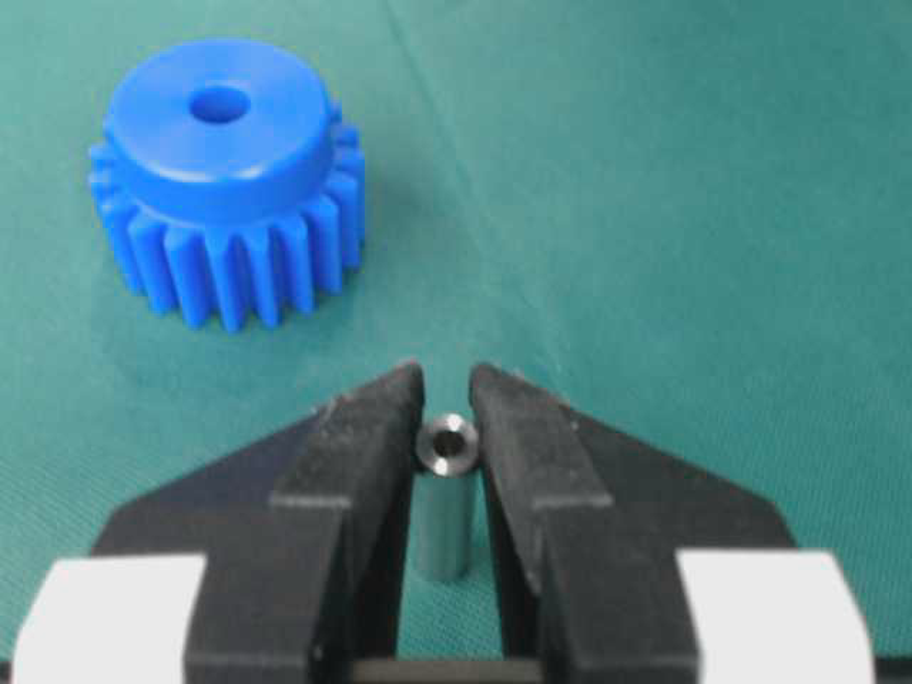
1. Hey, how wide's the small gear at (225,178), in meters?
Something like 0.063 m.
